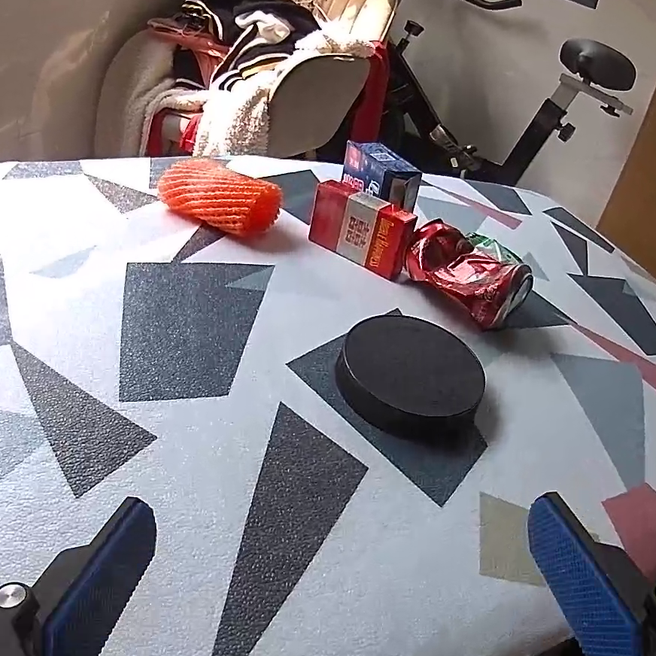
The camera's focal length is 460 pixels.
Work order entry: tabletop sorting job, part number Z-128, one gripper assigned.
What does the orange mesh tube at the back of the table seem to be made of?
It seems to be made of soft plastic foam netting.

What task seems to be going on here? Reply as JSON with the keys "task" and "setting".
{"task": "a gripper with open jaws seems to be approaching items, perhaps to pick one up", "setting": "a table with a geometric patterned cover"}

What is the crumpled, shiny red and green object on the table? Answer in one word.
Can

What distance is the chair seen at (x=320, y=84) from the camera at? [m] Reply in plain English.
Roughly 0.84 m.

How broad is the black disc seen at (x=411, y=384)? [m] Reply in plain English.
I'd put it at 0.09 m.

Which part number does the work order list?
Part number Z-128

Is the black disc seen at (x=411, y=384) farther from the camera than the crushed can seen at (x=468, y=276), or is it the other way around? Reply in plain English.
The crushed can is further.

